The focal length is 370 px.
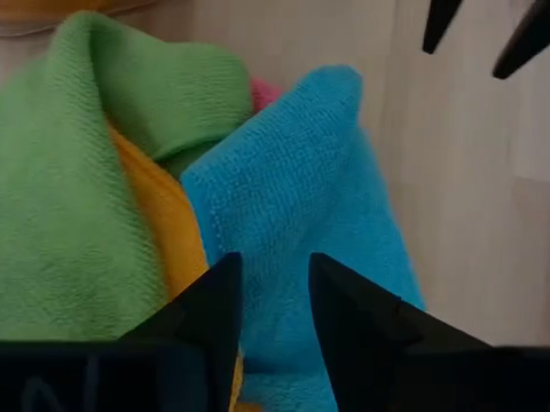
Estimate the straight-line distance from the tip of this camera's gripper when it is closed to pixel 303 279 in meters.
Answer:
0.03

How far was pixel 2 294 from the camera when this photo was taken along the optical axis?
105 mm

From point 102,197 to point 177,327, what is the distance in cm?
7.3

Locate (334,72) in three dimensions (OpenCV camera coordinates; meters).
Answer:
(0.023, -0.053, 0.150)

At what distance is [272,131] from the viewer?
125 mm

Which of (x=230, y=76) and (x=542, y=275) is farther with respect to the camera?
(x=542, y=275)

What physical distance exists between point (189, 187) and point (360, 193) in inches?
3.40

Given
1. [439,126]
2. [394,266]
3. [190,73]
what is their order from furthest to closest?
[439,126] → [394,266] → [190,73]

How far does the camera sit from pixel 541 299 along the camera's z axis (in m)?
0.23

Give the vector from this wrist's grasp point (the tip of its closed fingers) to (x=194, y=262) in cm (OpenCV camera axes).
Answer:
(-2.8, -0.2, 0.9)

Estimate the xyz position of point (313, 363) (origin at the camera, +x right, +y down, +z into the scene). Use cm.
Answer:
(1.4, 5.9, 13.9)

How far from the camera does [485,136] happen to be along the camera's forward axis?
229mm

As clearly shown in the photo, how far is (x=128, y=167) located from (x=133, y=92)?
0.03 meters

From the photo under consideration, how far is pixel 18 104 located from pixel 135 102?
0.135ft

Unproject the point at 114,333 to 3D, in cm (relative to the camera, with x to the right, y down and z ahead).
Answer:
(-4.6, 3.7, 10.3)

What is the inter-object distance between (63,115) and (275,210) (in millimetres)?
78

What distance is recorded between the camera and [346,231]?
0.532 feet

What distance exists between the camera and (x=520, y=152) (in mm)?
235

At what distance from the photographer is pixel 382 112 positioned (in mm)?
210

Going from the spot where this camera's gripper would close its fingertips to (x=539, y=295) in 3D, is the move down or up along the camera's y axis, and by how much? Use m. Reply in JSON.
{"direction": "down", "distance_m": 0.035}

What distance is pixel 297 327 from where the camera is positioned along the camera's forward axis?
136 millimetres

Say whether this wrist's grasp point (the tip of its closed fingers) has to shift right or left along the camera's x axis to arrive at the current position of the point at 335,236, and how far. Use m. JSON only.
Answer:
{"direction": "right", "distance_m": 0.023}

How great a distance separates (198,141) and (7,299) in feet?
0.26

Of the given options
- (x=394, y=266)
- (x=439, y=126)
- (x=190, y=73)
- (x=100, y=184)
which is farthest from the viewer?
(x=439, y=126)

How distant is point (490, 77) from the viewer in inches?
9.10

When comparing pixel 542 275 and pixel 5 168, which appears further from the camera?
pixel 542 275

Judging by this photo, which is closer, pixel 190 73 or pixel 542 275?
pixel 190 73
